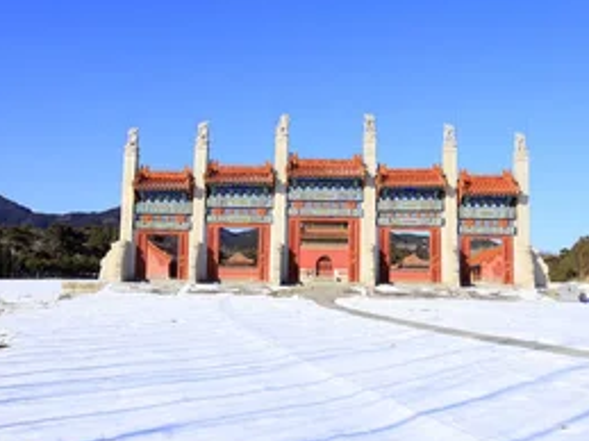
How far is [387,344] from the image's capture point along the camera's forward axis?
1304 centimetres

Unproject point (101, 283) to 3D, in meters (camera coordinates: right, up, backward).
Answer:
(-10.14, -3.32, -34.98)

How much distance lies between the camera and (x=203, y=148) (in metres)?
37.5

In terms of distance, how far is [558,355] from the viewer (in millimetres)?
10989

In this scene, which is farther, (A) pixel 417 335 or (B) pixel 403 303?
(B) pixel 403 303

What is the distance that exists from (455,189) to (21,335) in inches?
985

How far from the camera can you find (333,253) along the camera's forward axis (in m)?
38.7

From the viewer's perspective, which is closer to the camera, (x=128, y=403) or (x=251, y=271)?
(x=128, y=403)

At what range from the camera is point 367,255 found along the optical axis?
3523cm

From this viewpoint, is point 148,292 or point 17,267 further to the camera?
point 17,267

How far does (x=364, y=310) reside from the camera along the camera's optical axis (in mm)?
23631

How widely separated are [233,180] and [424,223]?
10.9m

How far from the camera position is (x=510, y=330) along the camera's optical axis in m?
15.6

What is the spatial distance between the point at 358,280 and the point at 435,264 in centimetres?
434

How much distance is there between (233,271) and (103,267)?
705 cm

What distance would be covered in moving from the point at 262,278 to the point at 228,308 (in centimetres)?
1153

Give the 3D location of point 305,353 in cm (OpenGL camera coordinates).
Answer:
(22, -242, -1185)

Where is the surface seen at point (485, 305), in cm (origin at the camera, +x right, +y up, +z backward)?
(798, -357, -2688)

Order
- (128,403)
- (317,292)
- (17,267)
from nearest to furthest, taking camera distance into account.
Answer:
1. (128,403)
2. (317,292)
3. (17,267)

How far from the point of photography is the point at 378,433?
620cm

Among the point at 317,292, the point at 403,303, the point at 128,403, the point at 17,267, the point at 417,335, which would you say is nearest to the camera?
the point at 128,403

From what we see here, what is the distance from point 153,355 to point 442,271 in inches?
1002

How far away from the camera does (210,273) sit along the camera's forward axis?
3678cm
